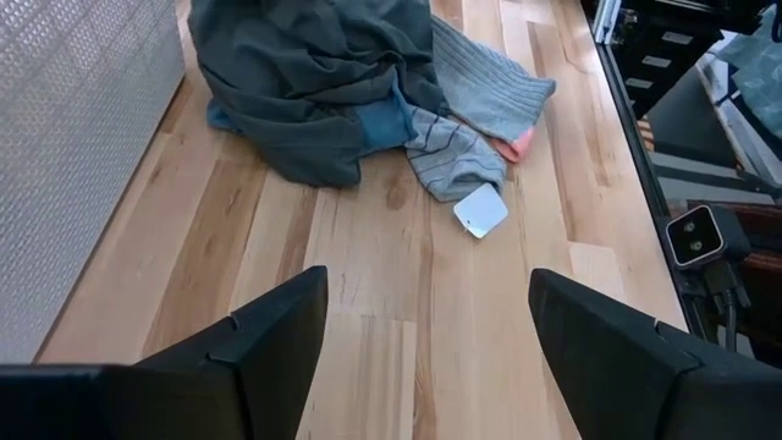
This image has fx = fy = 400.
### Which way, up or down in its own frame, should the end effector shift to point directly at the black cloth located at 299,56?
The gripper should go up.

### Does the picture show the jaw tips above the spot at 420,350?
Yes.

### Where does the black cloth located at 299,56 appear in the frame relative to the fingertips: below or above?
The black cloth located at 299,56 appears above the fingertips in the frame.

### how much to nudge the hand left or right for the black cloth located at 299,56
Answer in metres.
Should be 0.08 metres left.

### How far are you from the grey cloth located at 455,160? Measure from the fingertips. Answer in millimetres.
Around 264 millimetres, I'd say.

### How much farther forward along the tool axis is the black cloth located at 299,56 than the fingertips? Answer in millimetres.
Around 233 millimetres forward.

